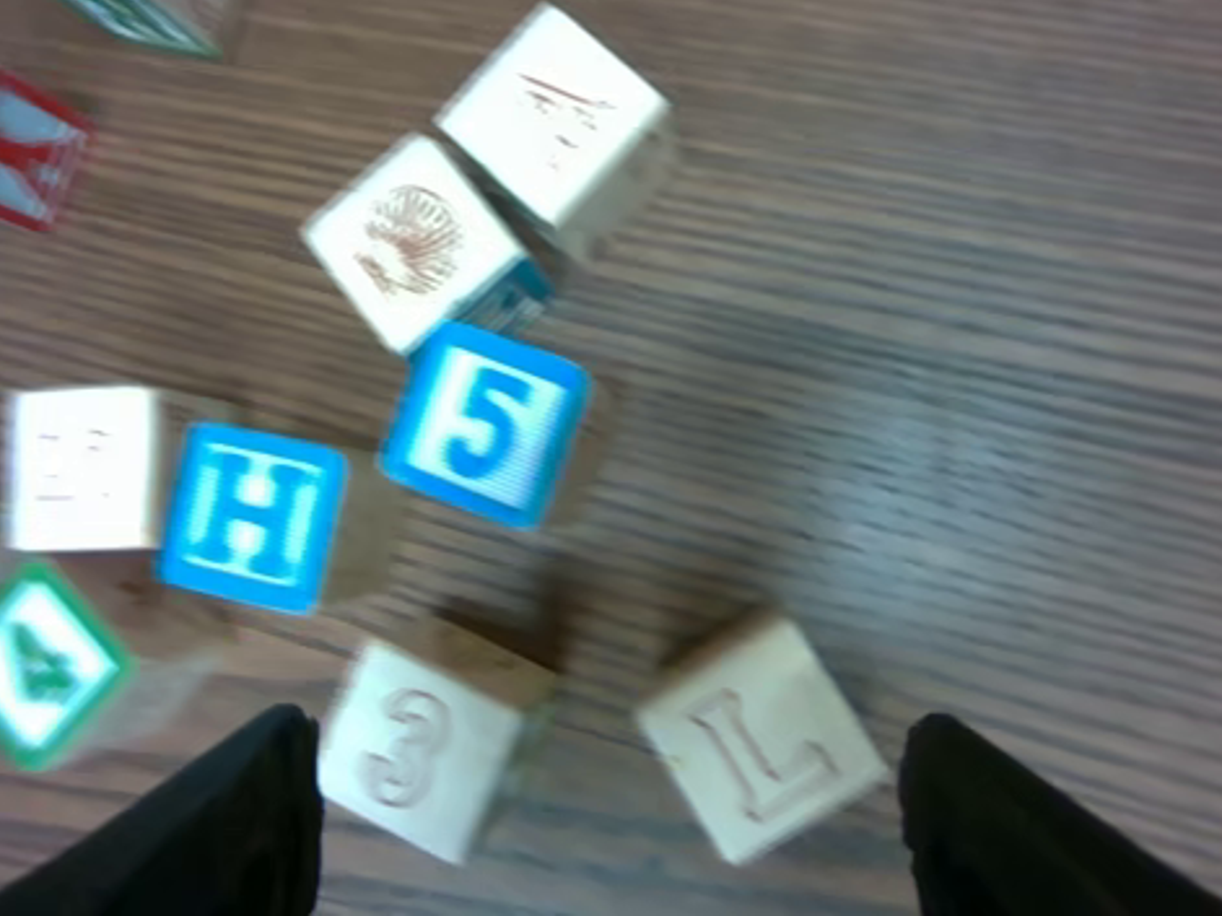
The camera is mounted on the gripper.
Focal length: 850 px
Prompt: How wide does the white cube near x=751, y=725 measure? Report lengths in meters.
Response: 0.03

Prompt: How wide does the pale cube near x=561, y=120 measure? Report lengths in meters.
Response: 0.04

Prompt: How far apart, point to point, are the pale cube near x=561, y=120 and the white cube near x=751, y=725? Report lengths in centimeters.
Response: 11

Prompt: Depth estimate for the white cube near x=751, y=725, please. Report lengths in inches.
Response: 5

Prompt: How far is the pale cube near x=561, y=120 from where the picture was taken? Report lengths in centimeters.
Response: 15

